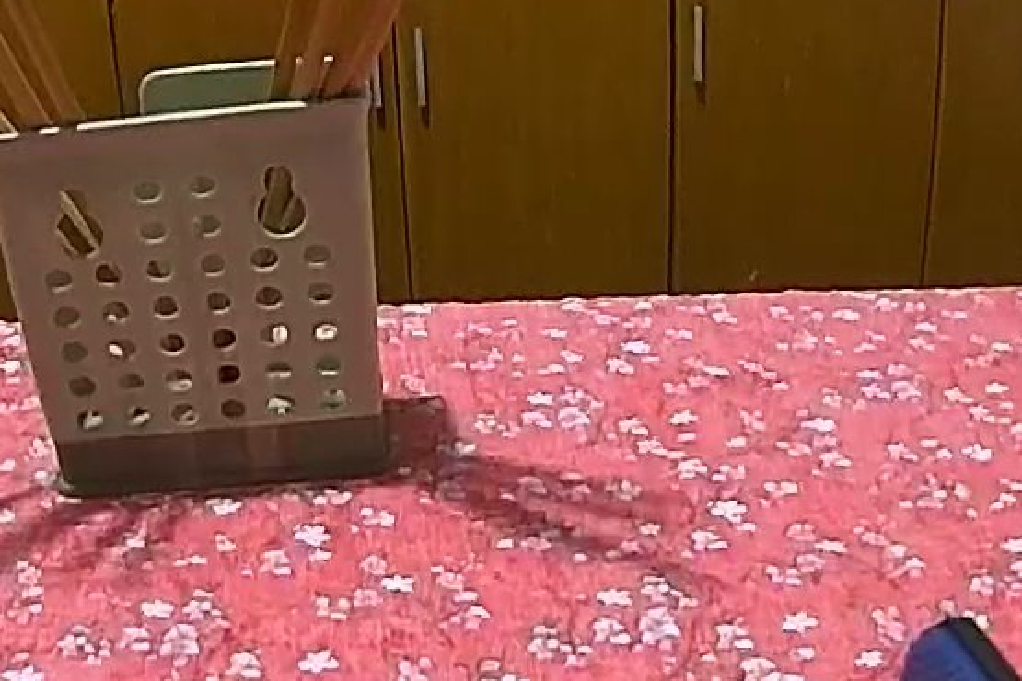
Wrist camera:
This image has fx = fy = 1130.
**Let's figure out how wide the perforated pale utensil holder is.**
Looks like 12.6 centimetres.

**Camera-to-chopstick near <365, 41> range?**
The camera is 35.5 centimetres from the chopstick near <365, 41>.

